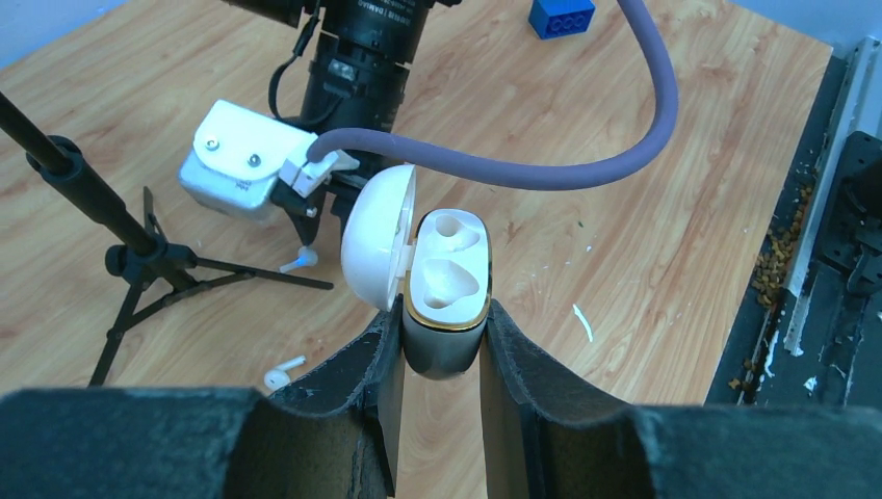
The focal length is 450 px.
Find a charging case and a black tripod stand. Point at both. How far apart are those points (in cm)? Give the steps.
Charging case: at (439, 262), depth: about 12.4 cm
Black tripod stand: at (141, 260), depth: about 28.5 cm
Gap in the image plane: about 19.4 cm
Depth gap = 28.5 - 12.4 = 16.1 cm
Distance = sqrt(gap in the image plane^2 + depth gap^2) = sqrt(19.4^2 + 16.1^2) = 25.2 cm
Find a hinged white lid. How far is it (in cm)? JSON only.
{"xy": [374, 254], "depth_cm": 10.4}
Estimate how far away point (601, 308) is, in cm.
38.1
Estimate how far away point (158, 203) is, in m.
0.39
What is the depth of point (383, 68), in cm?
25.5
